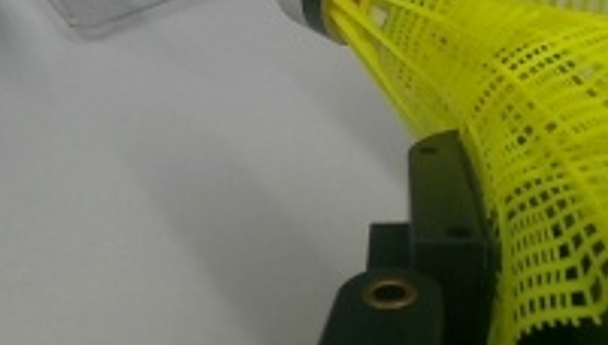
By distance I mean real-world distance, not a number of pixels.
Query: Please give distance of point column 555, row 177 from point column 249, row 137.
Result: 153 millimetres
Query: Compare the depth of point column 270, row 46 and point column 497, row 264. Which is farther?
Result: point column 270, row 46
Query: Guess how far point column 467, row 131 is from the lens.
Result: 93 millimetres
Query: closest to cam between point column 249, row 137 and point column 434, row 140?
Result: point column 434, row 140
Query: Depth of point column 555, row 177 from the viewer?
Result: 79 millimetres
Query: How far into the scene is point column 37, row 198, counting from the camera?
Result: 212 millimetres
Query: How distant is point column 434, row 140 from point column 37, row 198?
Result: 152 millimetres
